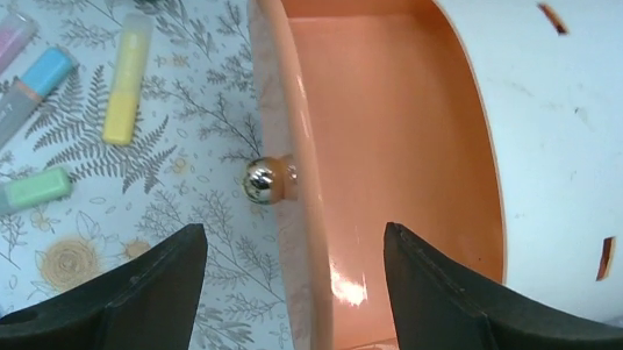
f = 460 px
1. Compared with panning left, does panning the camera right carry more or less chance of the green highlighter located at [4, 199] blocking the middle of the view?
less
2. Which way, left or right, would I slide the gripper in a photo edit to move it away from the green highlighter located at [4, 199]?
right
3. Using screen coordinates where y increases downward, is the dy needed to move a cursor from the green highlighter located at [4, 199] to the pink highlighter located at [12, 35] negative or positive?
negative
